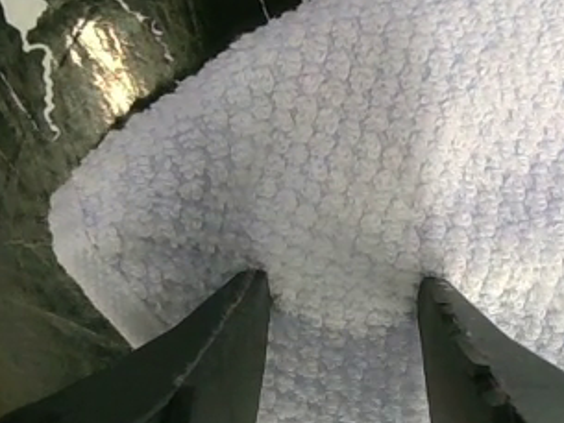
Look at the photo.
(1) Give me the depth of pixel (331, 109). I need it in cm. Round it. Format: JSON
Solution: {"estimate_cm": 13}
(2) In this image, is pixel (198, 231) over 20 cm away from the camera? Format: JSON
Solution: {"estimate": false}
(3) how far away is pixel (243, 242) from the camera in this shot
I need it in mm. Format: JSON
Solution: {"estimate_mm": 140}
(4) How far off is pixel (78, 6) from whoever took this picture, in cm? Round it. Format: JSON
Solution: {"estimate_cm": 14}
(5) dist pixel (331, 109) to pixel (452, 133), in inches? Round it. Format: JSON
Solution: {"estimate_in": 1}
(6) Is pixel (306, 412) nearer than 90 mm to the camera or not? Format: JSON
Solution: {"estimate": false}
